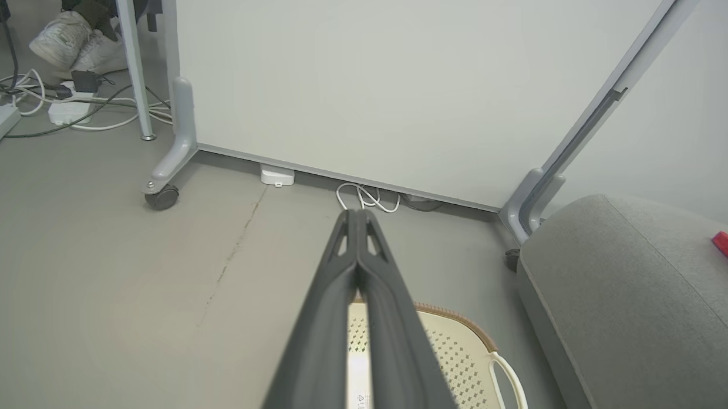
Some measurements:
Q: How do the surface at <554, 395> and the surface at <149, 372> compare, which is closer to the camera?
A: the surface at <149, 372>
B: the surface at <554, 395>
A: A
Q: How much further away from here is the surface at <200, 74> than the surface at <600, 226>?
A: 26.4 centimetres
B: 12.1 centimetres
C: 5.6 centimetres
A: B
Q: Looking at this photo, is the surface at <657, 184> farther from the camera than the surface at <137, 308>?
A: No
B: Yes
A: B
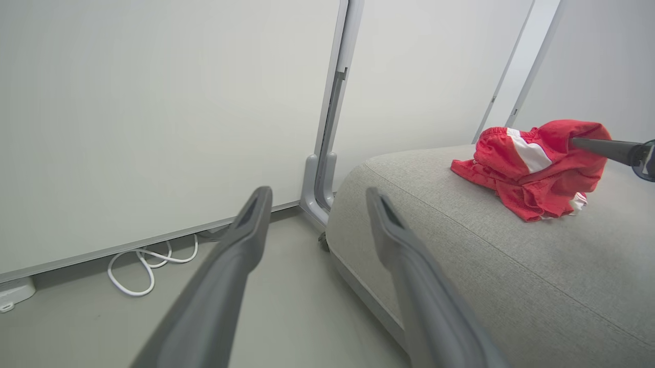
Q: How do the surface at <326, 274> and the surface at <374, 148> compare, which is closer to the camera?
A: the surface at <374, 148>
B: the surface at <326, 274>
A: B
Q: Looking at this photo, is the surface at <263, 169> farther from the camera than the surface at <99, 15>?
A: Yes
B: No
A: A
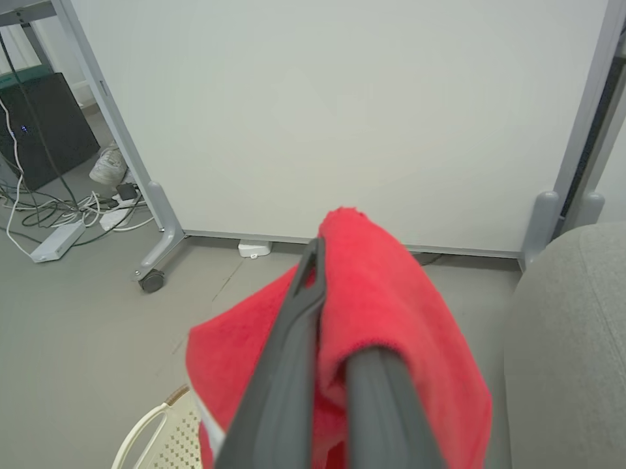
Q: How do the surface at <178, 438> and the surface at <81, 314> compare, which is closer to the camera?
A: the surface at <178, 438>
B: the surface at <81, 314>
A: A
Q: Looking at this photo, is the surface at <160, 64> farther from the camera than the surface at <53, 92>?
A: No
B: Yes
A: A
